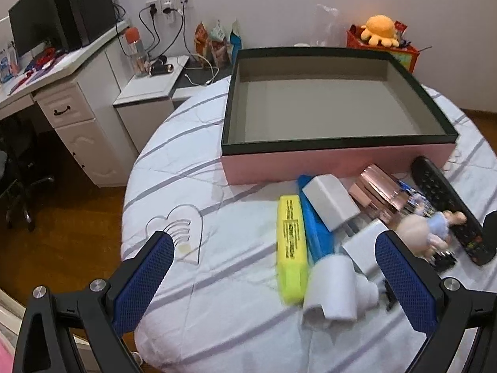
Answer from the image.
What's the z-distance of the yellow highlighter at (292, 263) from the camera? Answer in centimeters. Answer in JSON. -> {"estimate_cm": 19.4}
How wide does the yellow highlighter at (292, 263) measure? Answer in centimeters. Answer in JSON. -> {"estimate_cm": 2.5}
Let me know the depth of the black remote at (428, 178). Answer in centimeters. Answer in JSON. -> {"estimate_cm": 23.3}
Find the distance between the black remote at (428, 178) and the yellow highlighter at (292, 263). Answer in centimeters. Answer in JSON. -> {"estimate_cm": 17.7}
